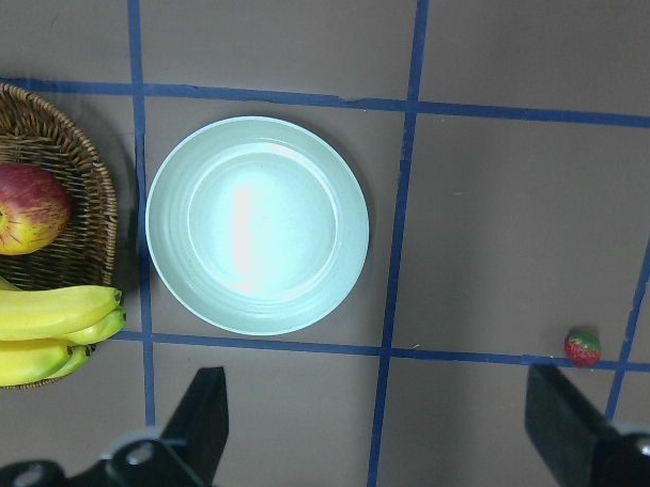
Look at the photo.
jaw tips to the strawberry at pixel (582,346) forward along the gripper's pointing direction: 30.0 centimetres
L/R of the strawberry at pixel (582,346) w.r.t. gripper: right
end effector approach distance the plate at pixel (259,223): 30.4 centimetres
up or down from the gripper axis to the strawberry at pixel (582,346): down
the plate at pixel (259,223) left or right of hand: left
